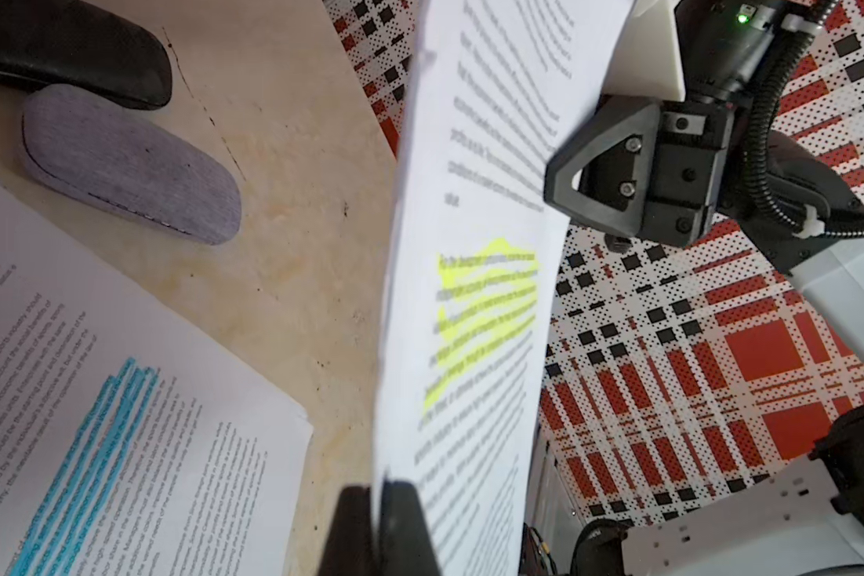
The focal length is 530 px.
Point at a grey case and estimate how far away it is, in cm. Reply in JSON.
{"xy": [94, 151], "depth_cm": 32.3}
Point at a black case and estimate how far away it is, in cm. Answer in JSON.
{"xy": [11, 30], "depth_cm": 31.1}
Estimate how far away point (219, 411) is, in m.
0.37
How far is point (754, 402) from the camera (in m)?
0.73
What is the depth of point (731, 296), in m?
0.71
